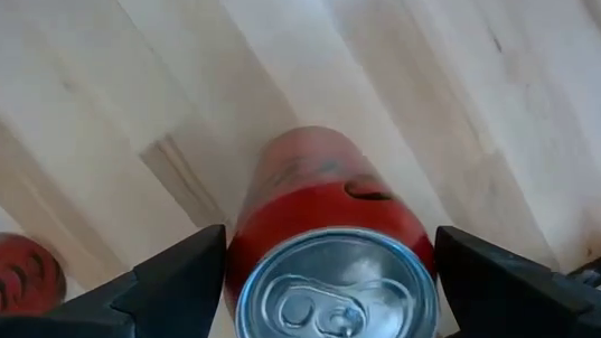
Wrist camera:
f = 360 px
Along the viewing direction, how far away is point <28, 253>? 8.2 in
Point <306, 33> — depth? 7.4 in
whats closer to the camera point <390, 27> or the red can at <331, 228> the red can at <331, 228>
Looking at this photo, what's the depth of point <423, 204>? 8.5 in
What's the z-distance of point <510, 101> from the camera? 7.8 in
